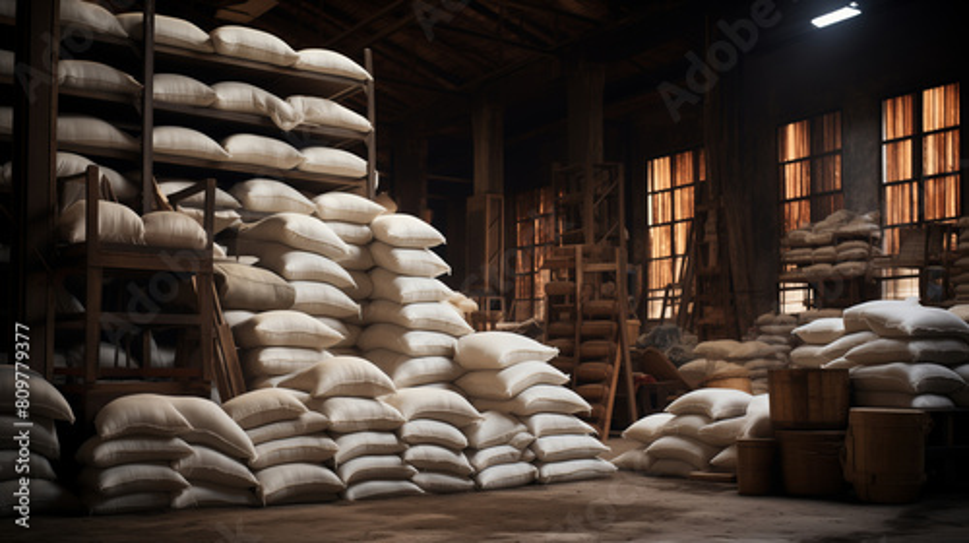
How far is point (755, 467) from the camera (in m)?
5.480
